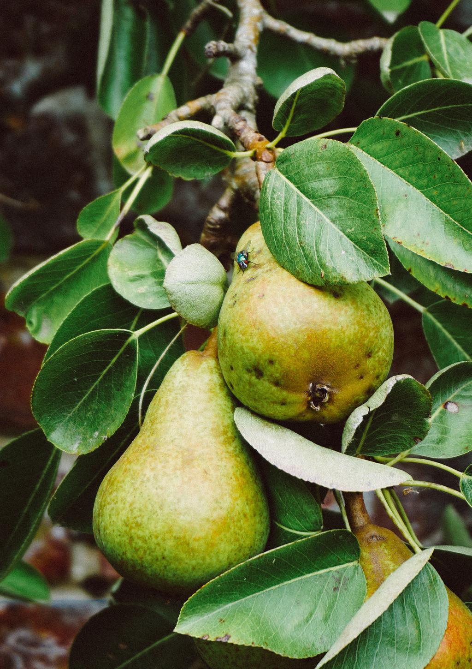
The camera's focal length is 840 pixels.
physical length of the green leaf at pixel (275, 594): 7.1 centimetres
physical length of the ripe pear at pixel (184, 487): 10.1 centimetres
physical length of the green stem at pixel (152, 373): 5.0 centimetres
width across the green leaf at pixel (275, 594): 4.0 centimetres
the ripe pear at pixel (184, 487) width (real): 6.2 centimetres
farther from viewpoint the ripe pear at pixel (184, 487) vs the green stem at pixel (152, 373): the green stem
